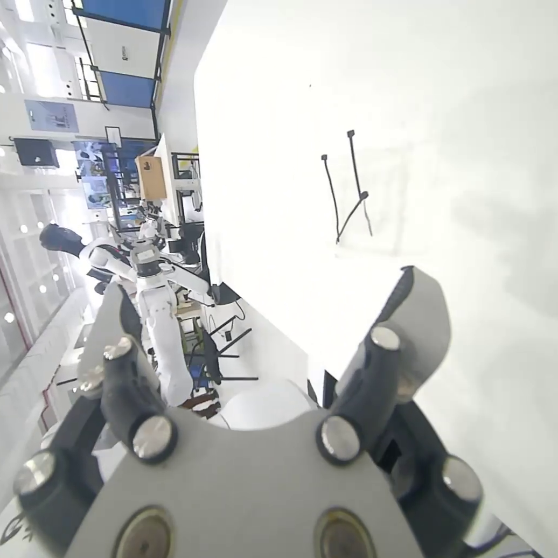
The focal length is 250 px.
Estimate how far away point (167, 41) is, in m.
2.823
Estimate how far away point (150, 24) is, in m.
2.590
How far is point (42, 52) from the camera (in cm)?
431.5
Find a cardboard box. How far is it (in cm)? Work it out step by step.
Location: (152, 184)
Edge pixels: (147, 156), (154, 200)
Apparent size = √((154 − 147)² + (200 − 156)²) = 45 px
True size ≈ 28.7 cm
Depth = focal length × true size ÷ apparent size = 250 × 28.7 ÷ 45 = 159.4 cm
